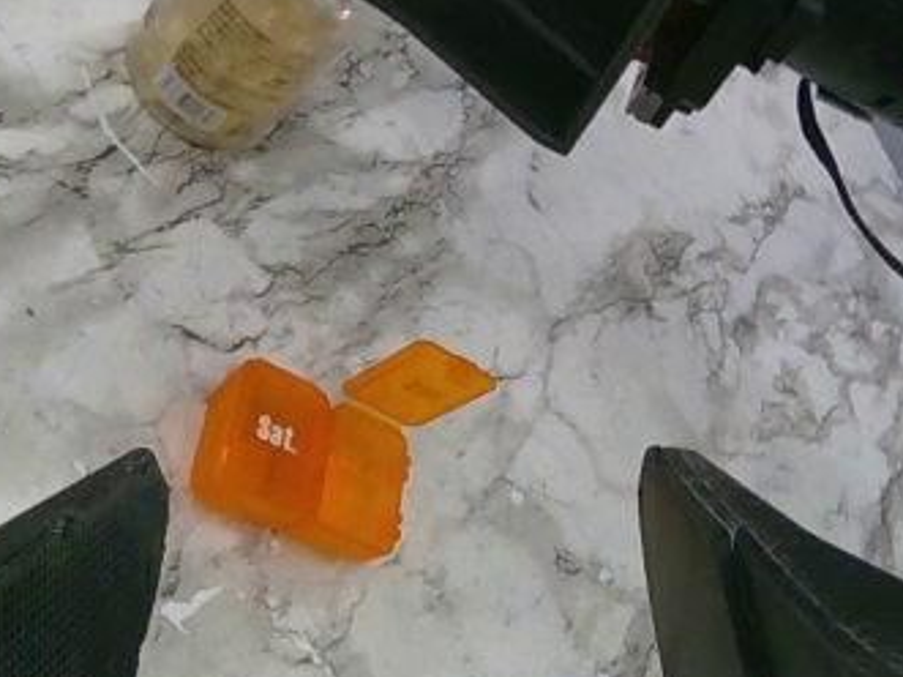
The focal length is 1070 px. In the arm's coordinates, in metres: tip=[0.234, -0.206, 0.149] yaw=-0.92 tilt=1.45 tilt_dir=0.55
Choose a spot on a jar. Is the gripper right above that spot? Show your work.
Jar: at (246, 23)
Spot straight below the gripper: (35, 667)
Gap right in the image ≈ 0.009 m
Gap up in the image ≈ 0.168 m
Image right, in the arm's axes = (cos(yaw), sin(yaw)) = (cos(-0.92), sin(-0.92)) = (0.606, -0.796)
Image up, in the arm's axes = (-sin(yaw), cos(yaw)) = (0.796, 0.606)
Move = gap right × image right + gap up × image up = 0.009 × (0.606, -0.796) + 0.168 × (0.796, 0.606) = (0.139, 0.095) m
Goal = tip + move = (0.234, -0.206) + (0.139, 0.095) = (0.373, -0.111) m
Distance to move = √(0.139² + 0.095²) = 0.168 m
Lined up (within 0.02 m)? 0.168 ≥ 0.02, so no
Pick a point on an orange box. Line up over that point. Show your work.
Orange box: at (290, 462)
Spot straight below the gripper: (35, 667)
Gap right in the image ≈ 0.049 m
Gap up in the image ≈ 0.056 m
Image right, in the arm's axes = (cos(yaw), sin(yaw)) = (cos(-0.92), sin(-0.92)) = (0.606, -0.796)
Image up, in the arm's axes = (-sin(yaw), cos(yaw)) = (0.796, 0.606)
Move = gap right × image right + gap up × image up = 0.049 × (0.606, -0.796) + 0.056 × (0.796, 0.606) = (0.074, -0.005) m
Goal = tip + move = (0.234, -0.206) + (0.074, -0.005) = (0.308, -0.211) m
Distance to move = √(0.074² + (-0.005)²) = 0.074 m
Lined up before moving (within 0.02 m)? 0.074 ≥ 0.02, so no
